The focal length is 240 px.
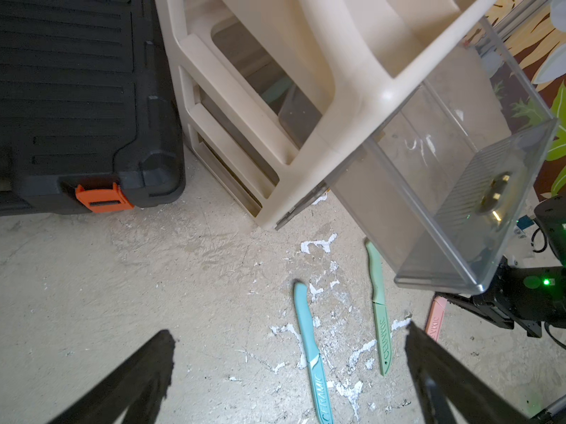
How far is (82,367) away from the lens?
24.4 centimetres

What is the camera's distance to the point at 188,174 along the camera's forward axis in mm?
318

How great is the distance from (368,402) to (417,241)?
0.903ft

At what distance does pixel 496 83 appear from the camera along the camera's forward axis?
0.658ft

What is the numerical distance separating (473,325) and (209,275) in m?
0.425

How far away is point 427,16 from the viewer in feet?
0.435

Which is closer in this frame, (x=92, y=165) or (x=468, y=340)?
(x=92, y=165)

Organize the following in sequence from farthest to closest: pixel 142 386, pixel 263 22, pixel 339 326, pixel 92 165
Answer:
pixel 339 326, pixel 92 165, pixel 263 22, pixel 142 386

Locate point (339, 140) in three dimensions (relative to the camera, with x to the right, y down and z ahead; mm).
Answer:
(28, -33, 116)

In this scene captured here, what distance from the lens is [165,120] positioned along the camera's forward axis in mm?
252

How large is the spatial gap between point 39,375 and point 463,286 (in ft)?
1.189

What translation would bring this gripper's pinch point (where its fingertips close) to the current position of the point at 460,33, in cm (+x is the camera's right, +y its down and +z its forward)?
(8.4, -13.2, 1.7)

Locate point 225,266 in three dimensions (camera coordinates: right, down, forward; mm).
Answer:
(-71, 64, 301)

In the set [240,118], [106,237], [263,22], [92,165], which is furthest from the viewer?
[106,237]

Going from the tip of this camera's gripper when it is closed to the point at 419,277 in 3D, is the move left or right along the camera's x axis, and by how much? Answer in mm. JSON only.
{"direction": "right", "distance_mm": 89}

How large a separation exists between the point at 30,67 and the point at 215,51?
0.620 feet

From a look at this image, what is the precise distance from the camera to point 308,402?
0.289 meters

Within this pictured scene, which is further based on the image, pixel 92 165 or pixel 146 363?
pixel 92 165

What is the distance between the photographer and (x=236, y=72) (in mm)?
177

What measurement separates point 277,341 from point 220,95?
0.263 metres

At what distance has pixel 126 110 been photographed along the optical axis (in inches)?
9.38

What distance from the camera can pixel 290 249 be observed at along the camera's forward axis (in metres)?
0.328

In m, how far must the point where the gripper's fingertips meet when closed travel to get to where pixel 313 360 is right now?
0.238

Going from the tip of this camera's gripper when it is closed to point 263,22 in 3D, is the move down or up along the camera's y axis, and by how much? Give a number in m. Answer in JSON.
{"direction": "up", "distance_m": 0.136}

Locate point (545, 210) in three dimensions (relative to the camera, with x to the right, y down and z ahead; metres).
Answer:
(0.265, -0.001, 0.227)

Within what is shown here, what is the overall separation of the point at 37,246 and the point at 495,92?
18.53 inches

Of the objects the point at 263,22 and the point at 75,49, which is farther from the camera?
the point at 75,49
